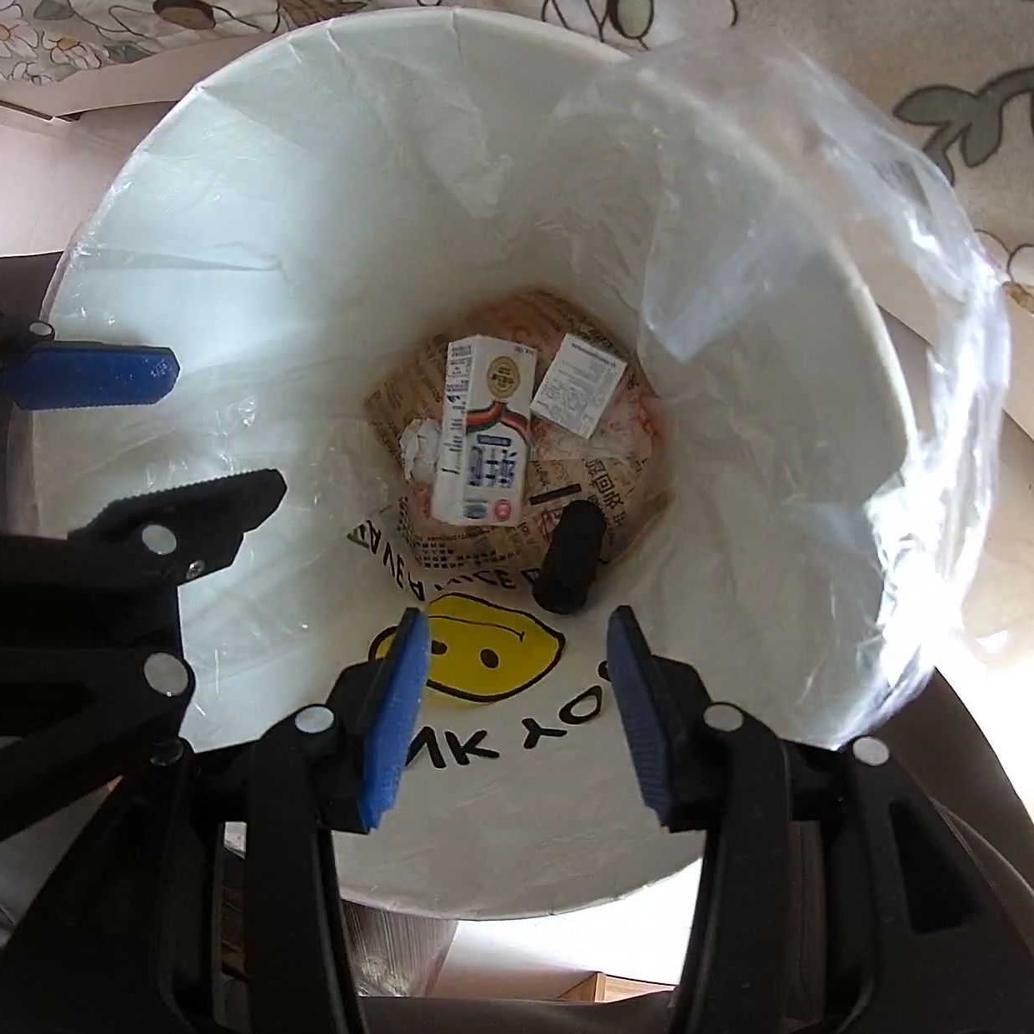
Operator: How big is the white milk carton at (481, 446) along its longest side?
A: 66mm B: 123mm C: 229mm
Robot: B
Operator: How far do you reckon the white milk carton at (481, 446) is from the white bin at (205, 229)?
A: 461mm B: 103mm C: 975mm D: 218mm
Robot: D
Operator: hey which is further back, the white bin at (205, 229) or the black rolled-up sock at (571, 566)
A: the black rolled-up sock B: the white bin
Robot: A
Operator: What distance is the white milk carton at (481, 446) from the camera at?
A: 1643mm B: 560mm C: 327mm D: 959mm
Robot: C
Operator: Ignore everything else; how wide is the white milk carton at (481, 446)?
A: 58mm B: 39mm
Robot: A
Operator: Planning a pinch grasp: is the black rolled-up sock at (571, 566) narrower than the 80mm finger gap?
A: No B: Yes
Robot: B
